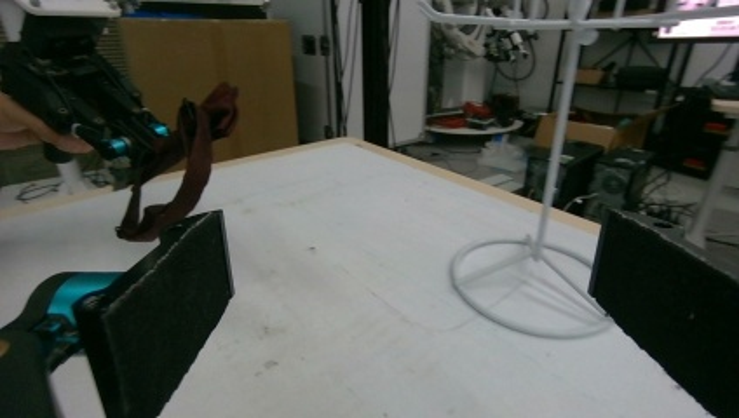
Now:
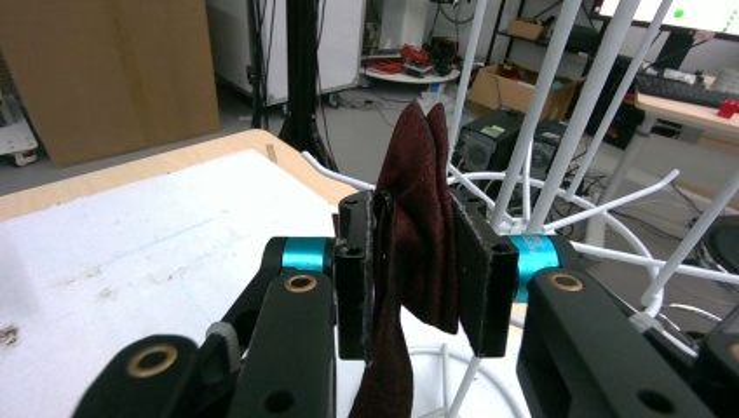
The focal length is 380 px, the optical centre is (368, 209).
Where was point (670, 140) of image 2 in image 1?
out of view
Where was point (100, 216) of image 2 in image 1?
[235, 176]
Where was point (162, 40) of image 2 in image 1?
[257, 106]
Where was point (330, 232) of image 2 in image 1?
[417, 182]
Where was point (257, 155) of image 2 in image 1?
[351, 146]
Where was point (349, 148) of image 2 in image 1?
hidden
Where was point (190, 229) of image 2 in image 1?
[304, 181]
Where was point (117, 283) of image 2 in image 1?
[254, 206]
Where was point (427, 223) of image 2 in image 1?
moved
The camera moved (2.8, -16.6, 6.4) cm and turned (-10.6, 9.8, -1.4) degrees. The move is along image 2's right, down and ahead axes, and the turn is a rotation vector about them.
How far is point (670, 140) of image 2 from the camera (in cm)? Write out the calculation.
Match in image 1: out of view, so can't triangulate
Depth ≈ 143.7 cm
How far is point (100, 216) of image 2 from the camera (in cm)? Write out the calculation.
Match in image 1: (235, 176)
Lens distortion: small
With the camera's turn undone = (235, 176) rotated by (10.6, -9.8, 1.4) degrees = (152, 93)
Disparity in y = 93 − 216 = -123 px
Pixels from centre = 93 − 209 = -116 px
Depth = (focal length × move down − pixels from centre × move ahead) ÷ disparity = (380 × (-16.6) − (-116) × 6.4) ÷ (-123) = (-6308 − (-742.4)) ÷ (-123) = -5565.6 ÷ (-123) = 45.2 cm
